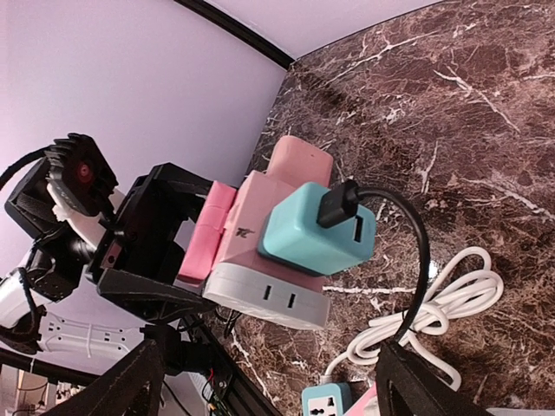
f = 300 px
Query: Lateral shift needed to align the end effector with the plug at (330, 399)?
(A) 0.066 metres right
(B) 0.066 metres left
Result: (A)
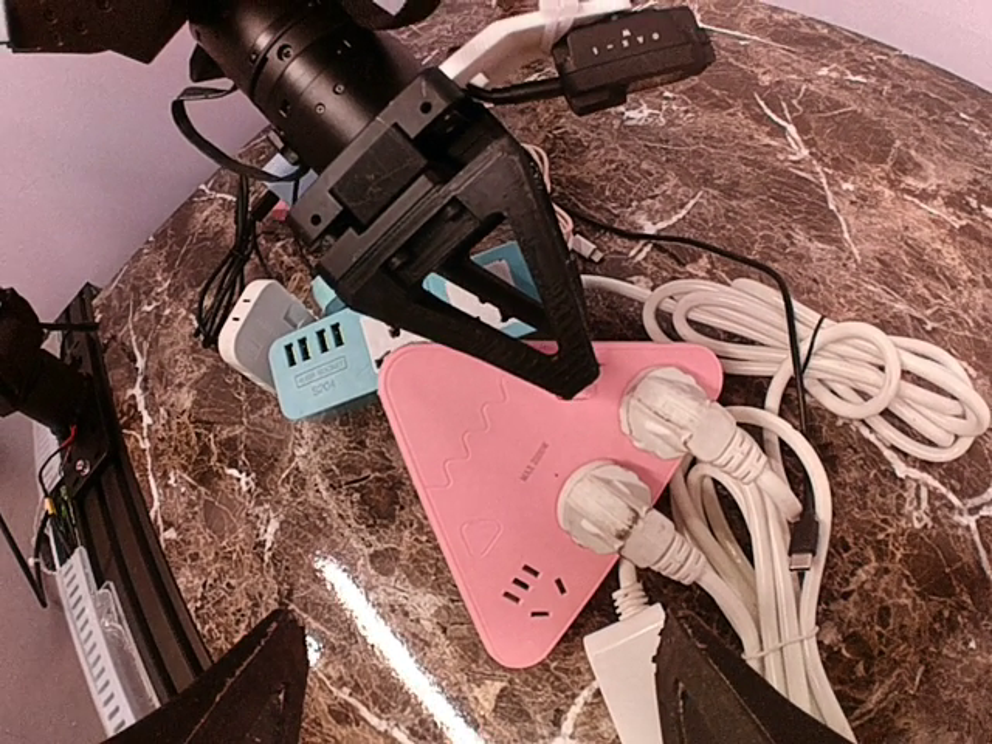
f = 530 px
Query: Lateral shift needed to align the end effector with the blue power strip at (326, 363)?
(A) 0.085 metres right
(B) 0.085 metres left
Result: (B)
